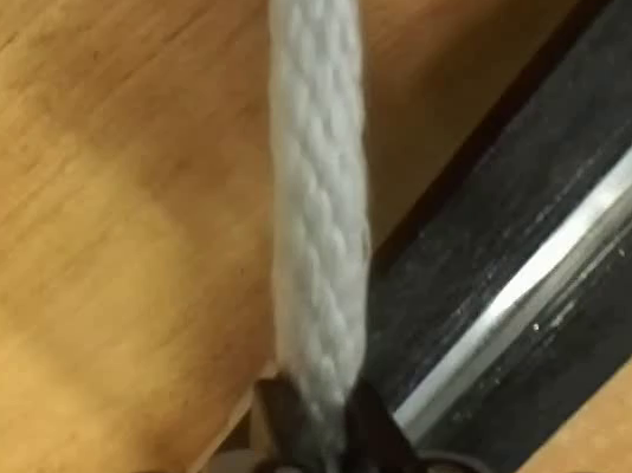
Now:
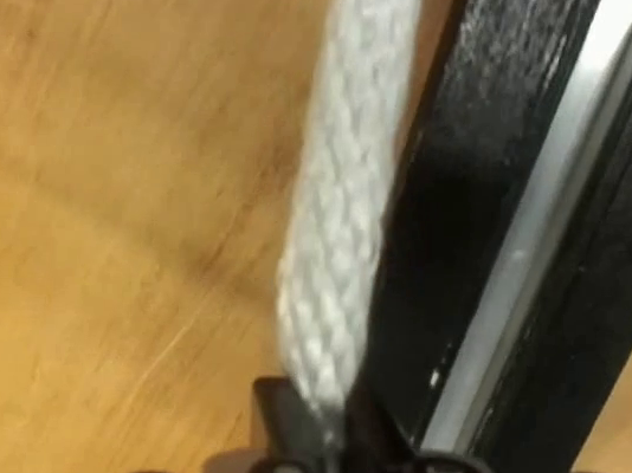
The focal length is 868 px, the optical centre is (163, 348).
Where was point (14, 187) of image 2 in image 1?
out of view
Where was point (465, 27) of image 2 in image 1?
out of view
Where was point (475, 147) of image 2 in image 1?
out of view
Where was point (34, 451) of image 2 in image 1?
out of view
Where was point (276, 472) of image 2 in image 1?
on the gripper
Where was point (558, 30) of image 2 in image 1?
out of view
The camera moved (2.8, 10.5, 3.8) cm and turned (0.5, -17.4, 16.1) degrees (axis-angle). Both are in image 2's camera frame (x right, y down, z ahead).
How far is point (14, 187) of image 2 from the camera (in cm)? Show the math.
Match in image 1: out of view, so can't triangulate
Depth by eye ≈ 28.1 cm
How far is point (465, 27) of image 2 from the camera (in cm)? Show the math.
Match in image 1: out of view, so can't triangulate
Depth by eye ≈ 18.8 cm
